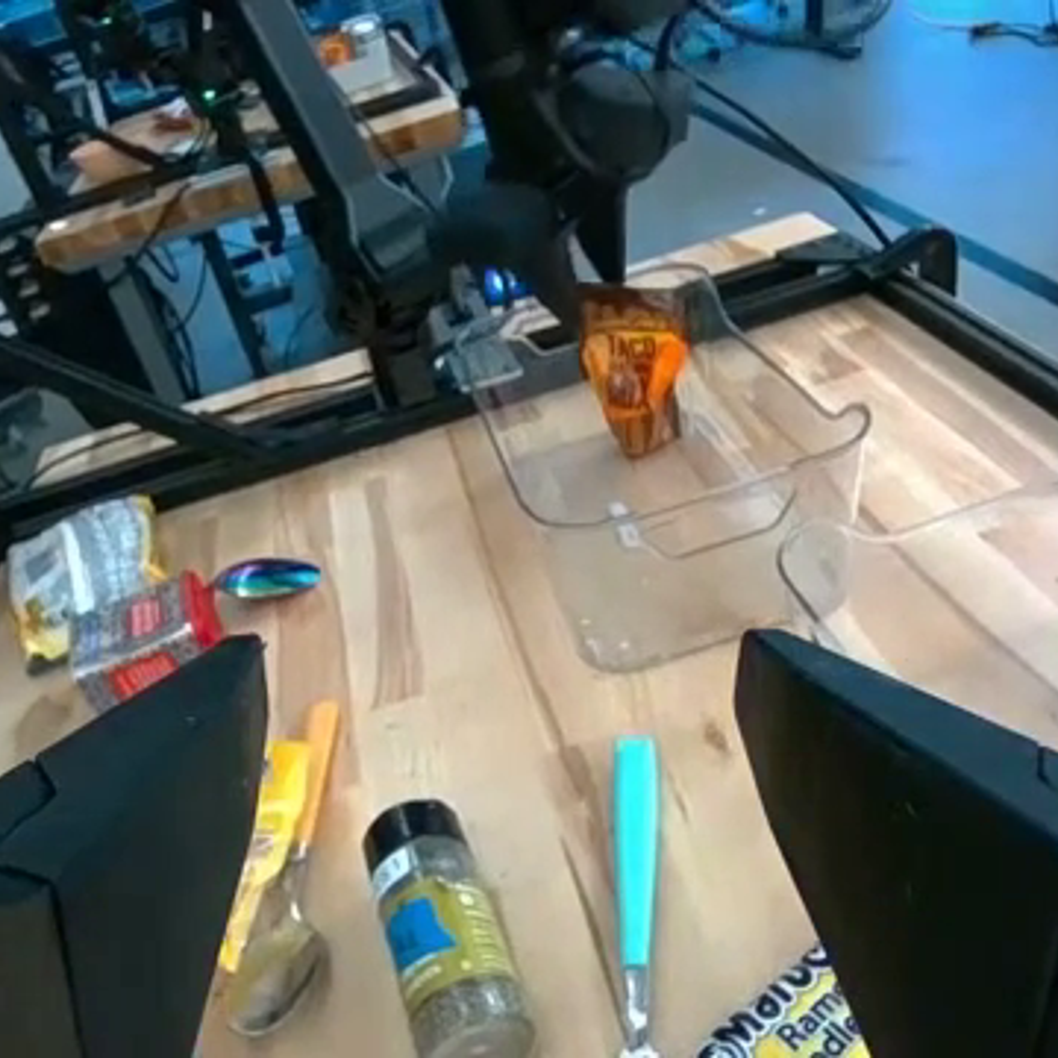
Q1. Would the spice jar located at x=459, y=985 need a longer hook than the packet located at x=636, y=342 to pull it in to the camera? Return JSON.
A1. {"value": "no"}

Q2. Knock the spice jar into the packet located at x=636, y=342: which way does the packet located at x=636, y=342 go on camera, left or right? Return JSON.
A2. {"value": "right"}

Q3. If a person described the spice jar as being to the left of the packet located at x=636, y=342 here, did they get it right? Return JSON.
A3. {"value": "yes"}

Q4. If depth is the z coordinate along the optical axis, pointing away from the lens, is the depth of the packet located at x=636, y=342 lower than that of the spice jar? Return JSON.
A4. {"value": "no"}

